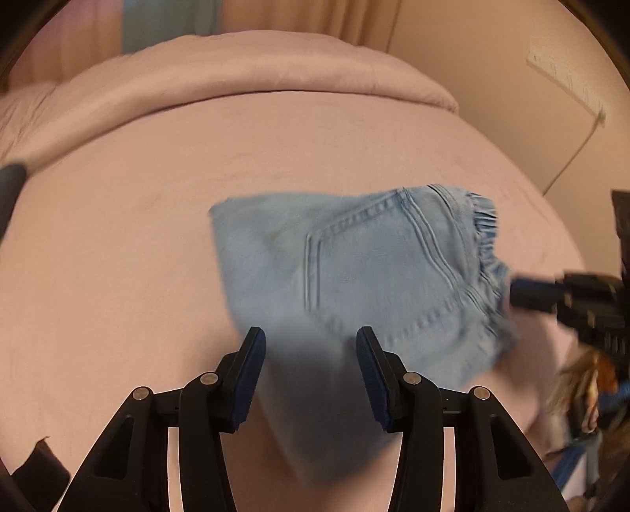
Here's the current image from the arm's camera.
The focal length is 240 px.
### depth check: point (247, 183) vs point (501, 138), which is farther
Point (501, 138).

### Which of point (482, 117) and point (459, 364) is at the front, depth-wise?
Point (459, 364).

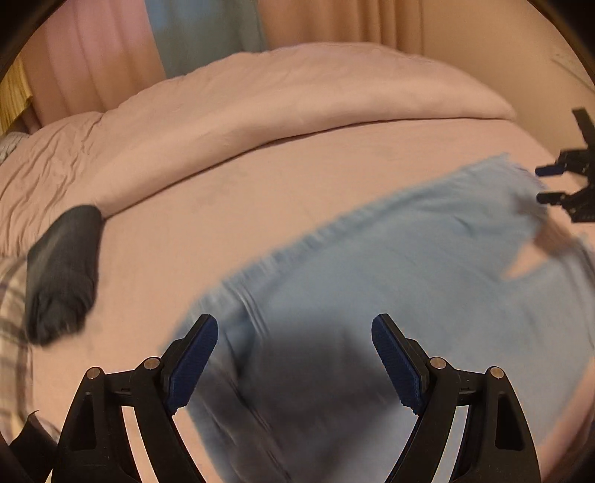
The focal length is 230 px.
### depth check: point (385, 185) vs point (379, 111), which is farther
Point (379, 111).

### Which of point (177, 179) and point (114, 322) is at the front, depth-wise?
Point (114, 322).

